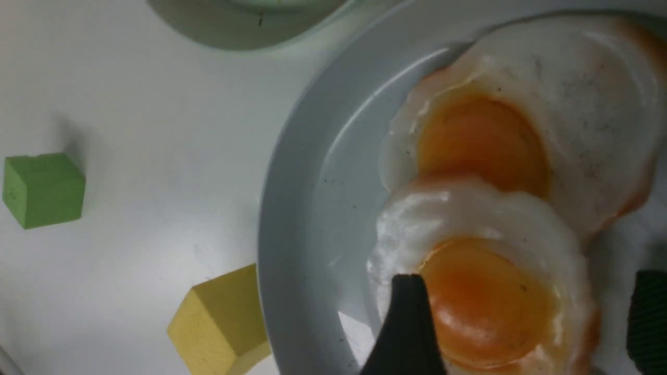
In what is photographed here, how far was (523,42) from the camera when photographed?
0.413 feet

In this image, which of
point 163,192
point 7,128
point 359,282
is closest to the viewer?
point 359,282

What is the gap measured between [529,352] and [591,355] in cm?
1.5

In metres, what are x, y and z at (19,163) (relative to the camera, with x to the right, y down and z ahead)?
(-0.200, -0.020, 0.293)

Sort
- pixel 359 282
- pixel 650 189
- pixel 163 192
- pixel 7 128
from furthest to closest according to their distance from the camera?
1. pixel 7 128
2. pixel 163 192
3. pixel 359 282
4. pixel 650 189

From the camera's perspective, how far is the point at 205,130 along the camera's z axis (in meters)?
0.227

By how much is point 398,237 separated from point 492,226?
0.029 metres

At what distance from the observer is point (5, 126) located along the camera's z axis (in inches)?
14.72

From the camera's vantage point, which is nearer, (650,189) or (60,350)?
(650,189)

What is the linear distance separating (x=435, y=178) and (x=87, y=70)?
243mm

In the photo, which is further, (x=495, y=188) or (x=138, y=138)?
(x=138, y=138)

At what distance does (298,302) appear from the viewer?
19.2cm

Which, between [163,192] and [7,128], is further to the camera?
[7,128]

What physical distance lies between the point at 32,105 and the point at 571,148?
14.10 inches

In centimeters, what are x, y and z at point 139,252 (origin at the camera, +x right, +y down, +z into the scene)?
(-12.1, 3.4, 28.3)

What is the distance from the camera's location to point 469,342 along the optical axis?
0.399ft

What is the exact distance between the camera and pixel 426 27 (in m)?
0.141

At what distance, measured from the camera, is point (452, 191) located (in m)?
0.128

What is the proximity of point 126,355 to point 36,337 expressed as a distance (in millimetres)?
161

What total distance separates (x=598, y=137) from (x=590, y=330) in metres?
0.047

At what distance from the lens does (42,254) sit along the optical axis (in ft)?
1.223

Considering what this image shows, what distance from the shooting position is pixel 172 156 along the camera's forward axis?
247mm

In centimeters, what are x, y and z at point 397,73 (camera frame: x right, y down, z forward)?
(1.8, -4.0, 15.4)
